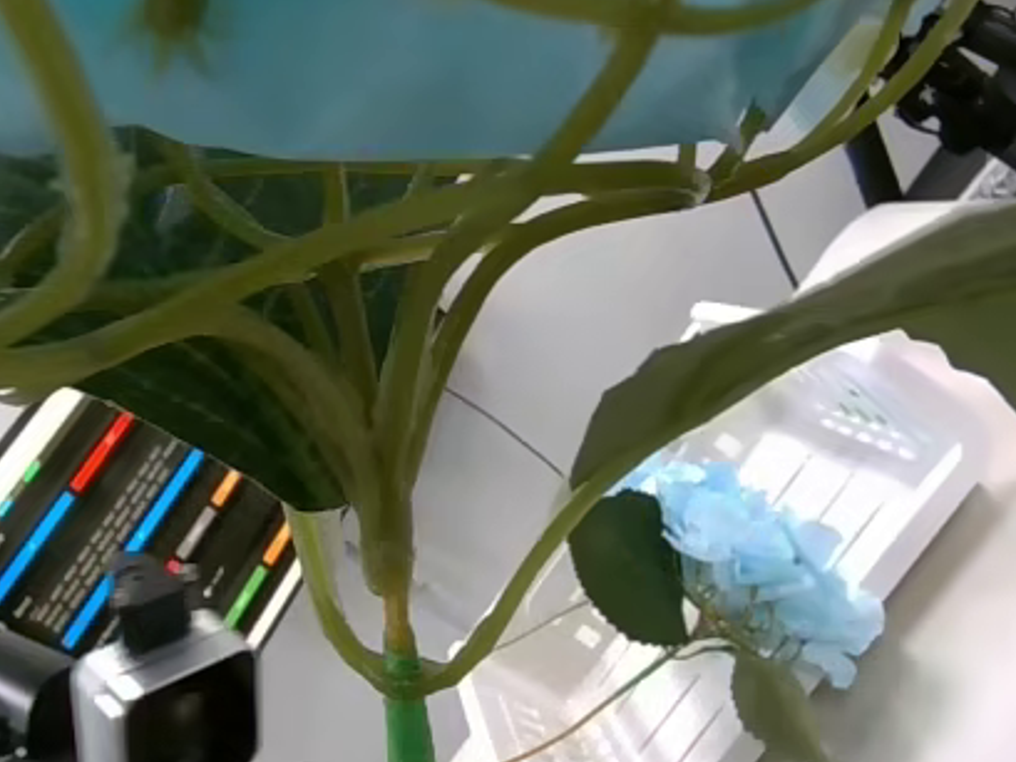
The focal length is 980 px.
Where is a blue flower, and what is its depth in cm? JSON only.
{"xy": [783, 587], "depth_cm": 55.2}
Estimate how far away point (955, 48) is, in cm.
90.5
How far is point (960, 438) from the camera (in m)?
0.556
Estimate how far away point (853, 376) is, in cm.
59.5
